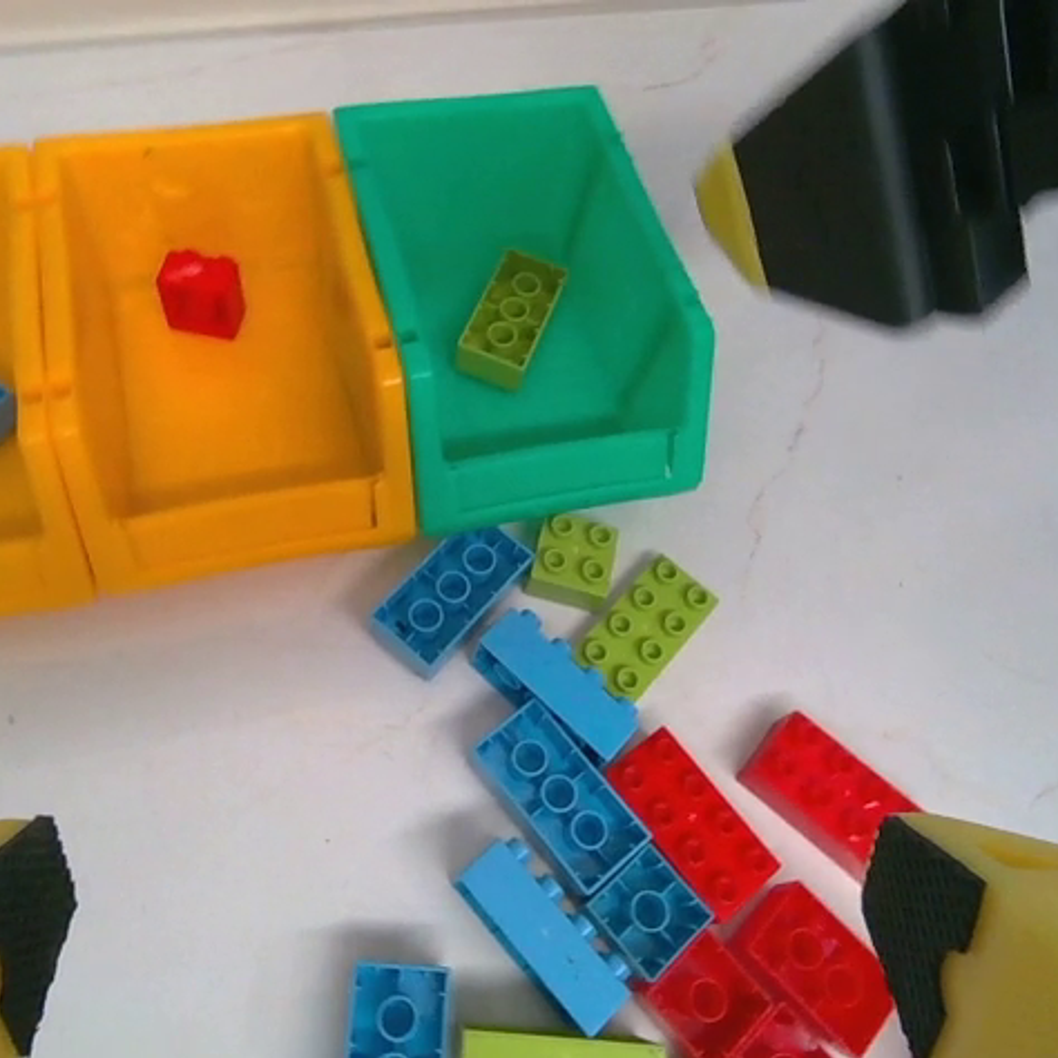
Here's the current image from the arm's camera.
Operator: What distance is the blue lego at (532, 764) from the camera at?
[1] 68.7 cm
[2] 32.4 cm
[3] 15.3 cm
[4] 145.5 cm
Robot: 2
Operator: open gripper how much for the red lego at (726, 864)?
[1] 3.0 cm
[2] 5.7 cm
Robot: 1
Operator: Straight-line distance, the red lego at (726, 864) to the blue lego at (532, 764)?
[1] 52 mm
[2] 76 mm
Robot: 2
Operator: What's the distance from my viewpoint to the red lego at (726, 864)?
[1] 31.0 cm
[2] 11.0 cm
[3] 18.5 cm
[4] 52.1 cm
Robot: 1
